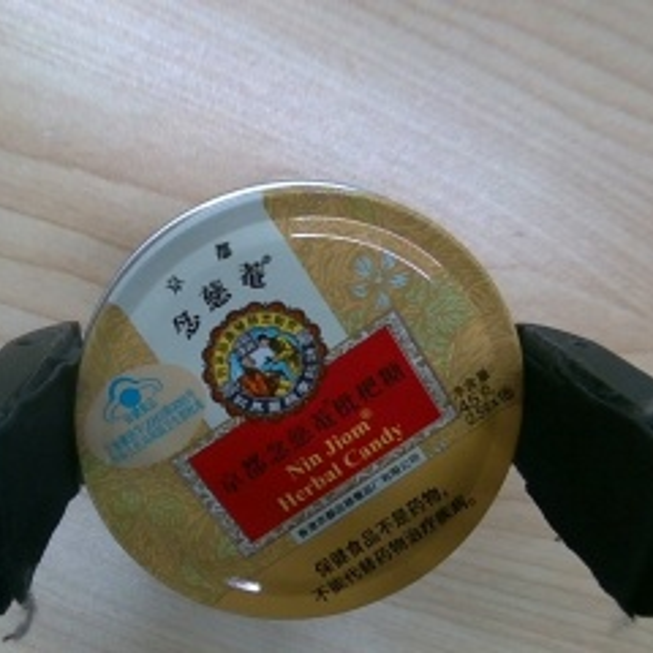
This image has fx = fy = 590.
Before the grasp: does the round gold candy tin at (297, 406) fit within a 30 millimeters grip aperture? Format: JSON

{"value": false}

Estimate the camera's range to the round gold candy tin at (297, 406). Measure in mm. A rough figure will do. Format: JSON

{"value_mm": 76}

